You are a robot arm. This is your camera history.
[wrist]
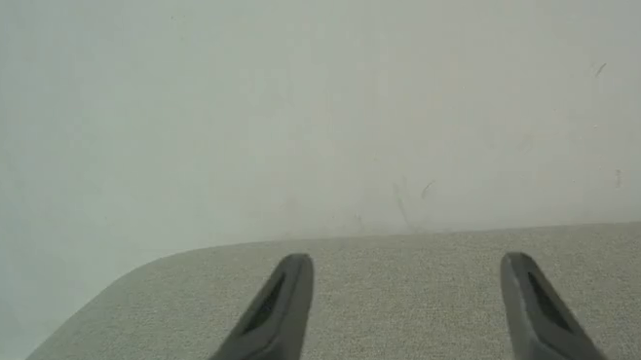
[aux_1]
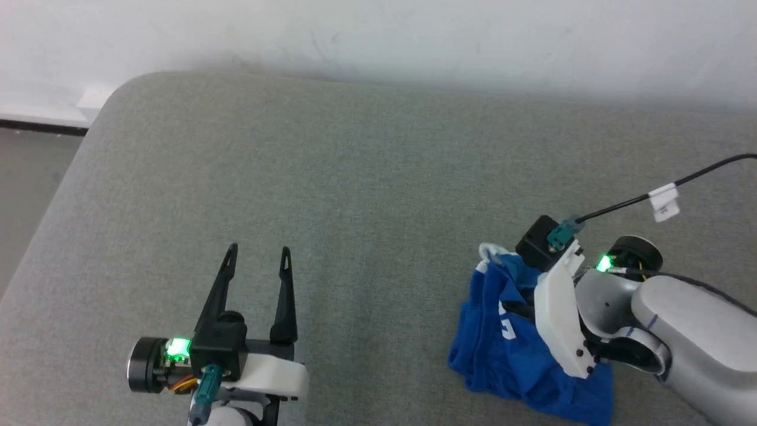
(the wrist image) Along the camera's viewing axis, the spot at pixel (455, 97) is 0.52 meters out.
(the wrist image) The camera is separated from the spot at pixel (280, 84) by 0.58 meters.
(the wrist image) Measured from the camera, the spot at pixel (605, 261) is 0.33 meters away.
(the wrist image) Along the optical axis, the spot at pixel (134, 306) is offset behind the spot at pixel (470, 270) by 0.09 meters.
